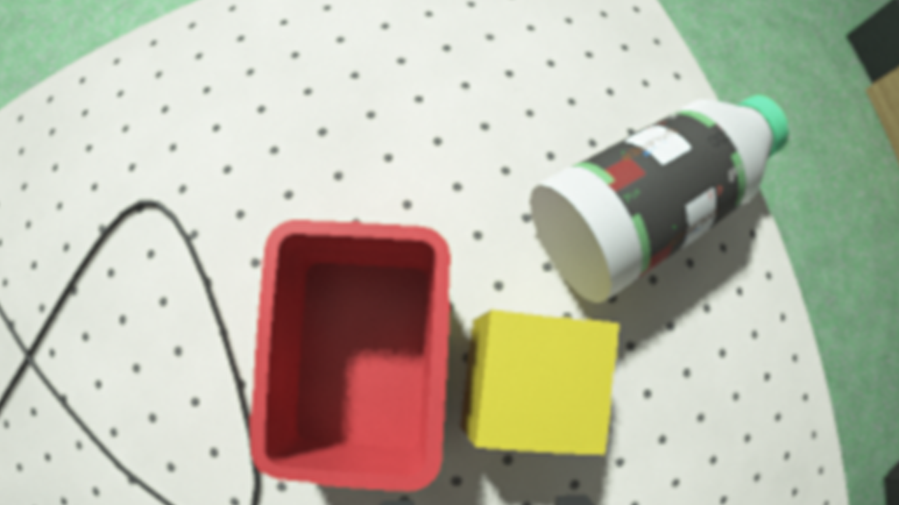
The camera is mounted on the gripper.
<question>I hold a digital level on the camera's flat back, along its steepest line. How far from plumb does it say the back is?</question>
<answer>Approx. 77°.</answer>
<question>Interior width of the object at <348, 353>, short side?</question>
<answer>Approx. 1.9 in.</answer>
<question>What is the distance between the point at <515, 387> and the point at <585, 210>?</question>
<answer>Approx. 2.5 in.</answer>
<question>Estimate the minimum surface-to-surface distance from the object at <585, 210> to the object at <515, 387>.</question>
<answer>Approx. 0.4 in.</answer>
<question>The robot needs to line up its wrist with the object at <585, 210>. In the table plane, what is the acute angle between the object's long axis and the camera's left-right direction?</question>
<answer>Approx. 31°.</answer>
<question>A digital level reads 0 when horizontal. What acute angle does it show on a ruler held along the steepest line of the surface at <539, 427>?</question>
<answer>Approx. 0°.</answer>
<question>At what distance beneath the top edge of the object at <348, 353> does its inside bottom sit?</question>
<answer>Approx. 1.9 in.</answer>
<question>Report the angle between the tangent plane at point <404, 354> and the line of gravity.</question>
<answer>Approx. 90°.</answer>
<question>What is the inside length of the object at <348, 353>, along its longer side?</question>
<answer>Approx. 2.8 in.</answer>
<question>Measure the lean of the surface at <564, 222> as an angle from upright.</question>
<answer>Approx. 0°.</answer>
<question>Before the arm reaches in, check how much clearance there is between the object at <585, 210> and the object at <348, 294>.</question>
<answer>Approx. 1.8 in.</answer>
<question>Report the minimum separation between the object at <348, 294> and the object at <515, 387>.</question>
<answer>Approx. 0.5 in.</answer>
